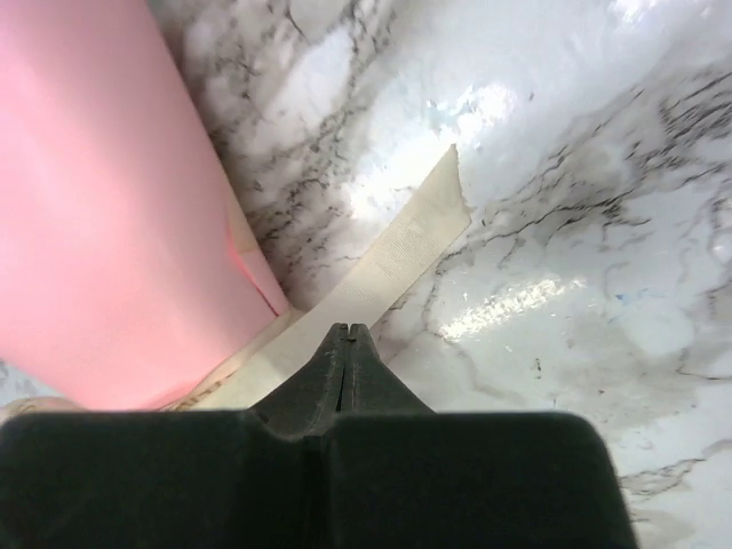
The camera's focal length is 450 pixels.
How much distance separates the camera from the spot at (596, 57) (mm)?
Close to 142 millimetres.
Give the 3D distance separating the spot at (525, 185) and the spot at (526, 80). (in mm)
approx 36 millimetres
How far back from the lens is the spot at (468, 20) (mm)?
Maybe 154 millimetres.
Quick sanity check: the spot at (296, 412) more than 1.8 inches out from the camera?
Yes
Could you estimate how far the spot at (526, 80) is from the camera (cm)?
Maybe 15.3 centimetres.
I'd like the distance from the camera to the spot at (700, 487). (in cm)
Estimated at 17.7 centimetres.
